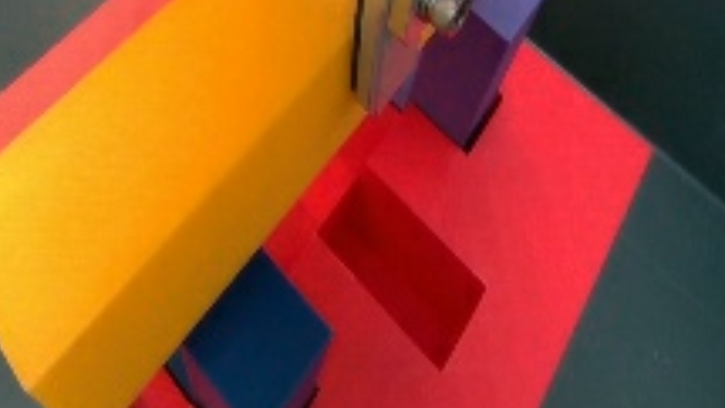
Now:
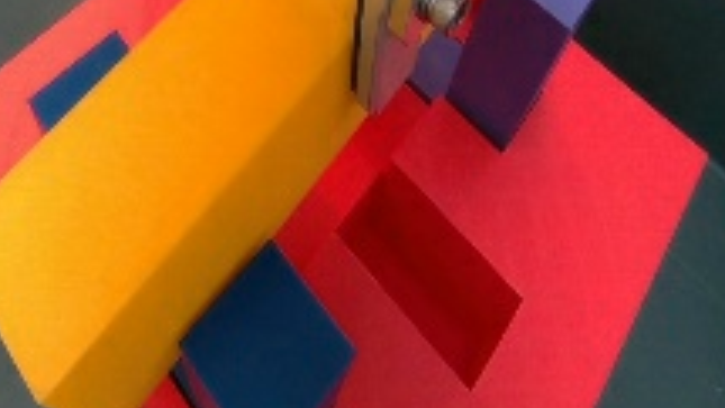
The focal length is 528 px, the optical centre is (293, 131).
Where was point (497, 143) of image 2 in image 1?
[462, 146]
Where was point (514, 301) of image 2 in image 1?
[479, 290]
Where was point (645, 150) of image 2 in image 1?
[596, 146]
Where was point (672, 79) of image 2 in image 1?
[625, 78]
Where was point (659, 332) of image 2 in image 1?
[615, 311]
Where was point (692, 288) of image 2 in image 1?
[645, 269]
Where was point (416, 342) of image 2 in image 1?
[391, 330]
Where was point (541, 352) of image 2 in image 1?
[503, 333]
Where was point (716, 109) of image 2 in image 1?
[664, 104]
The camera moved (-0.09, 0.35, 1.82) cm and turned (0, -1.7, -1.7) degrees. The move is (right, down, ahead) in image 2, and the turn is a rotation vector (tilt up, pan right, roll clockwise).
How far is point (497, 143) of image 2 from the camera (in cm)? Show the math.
Match in image 1: (462, 146)
Lens distortion: small
Without the rotation = (462, 146) rotated by (0, 1.7, 1.7) degrees = (479, 151)
Shift in x = 479 − 497 = -18 px
Pixels from centre = 479 − 293 = 186 px
Depth = (focal length × move right − pixels from centre × move ahead) / shift = (528 × (-0.09) − 186 × 1.82) / (-18) = (-47.52 − 338.52) / (-18) = -386.04 / (-18) = 21.4 cm
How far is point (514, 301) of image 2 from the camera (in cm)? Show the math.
Match in image 1: (479, 290)
Lens distortion: small, but non-square pixels can throw off triangulation
Estimated depth ≈ 19.3 cm
